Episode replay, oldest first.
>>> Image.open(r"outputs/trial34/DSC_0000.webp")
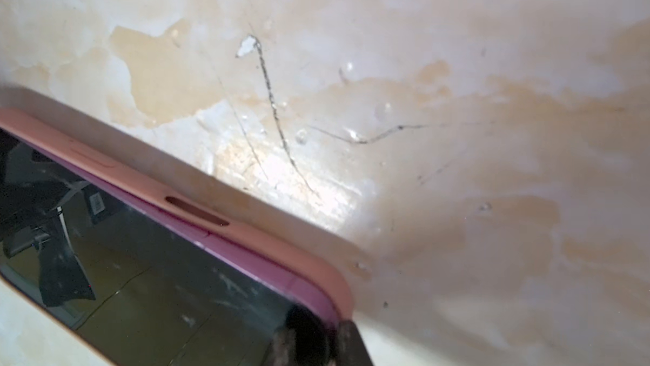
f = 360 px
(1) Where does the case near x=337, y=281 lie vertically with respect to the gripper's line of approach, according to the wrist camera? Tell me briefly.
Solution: Should be 0.7 cm up.
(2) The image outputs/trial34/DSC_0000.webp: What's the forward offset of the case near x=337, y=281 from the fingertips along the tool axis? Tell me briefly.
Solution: Approximately 1.3 cm.
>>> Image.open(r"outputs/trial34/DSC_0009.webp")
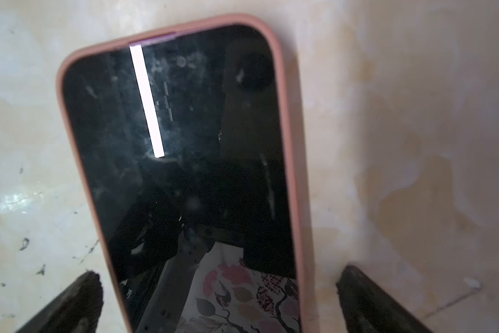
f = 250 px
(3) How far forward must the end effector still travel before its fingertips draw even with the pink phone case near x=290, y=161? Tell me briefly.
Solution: Approximately 0.6 cm.
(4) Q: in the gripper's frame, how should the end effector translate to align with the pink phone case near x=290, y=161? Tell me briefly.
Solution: 2.4 cm right and 4.7 cm up.
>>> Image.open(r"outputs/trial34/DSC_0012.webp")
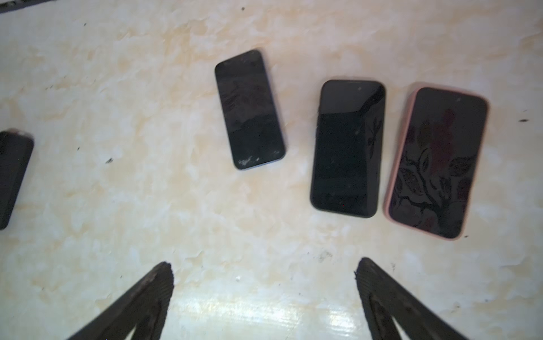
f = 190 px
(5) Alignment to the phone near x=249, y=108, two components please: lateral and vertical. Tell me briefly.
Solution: That's 1.4 cm left and 3.2 cm up.
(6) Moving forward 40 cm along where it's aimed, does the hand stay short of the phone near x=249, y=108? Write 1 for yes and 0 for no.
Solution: 0
